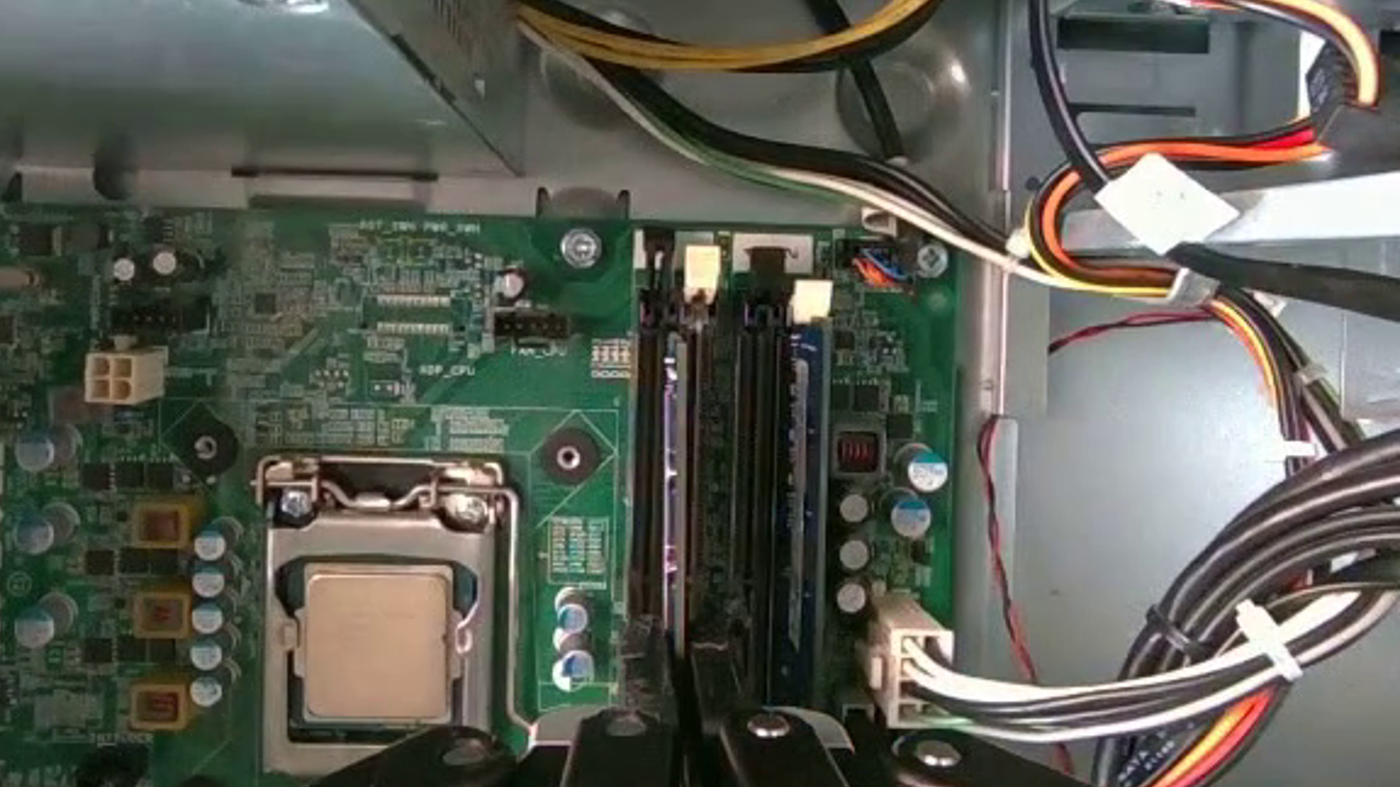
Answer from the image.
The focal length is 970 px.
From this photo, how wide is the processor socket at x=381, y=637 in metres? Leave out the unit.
0.03
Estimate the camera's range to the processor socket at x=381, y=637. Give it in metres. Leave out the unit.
0.19
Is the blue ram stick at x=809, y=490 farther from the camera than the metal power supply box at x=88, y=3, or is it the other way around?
blue ram stick
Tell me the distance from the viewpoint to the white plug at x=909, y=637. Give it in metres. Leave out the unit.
0.18
